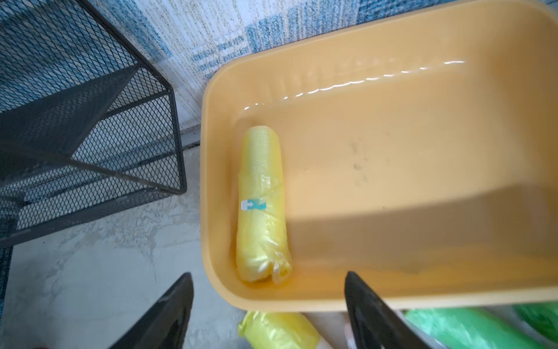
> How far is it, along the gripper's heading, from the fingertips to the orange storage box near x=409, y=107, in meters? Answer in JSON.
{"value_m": 0.183}
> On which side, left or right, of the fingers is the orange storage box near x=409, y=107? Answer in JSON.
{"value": "right"}
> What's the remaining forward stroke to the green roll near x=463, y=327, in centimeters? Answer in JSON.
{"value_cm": 2.1}
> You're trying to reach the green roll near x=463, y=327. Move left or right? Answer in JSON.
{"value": "right"}
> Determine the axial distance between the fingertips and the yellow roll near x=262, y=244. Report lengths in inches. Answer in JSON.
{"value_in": 2.8}
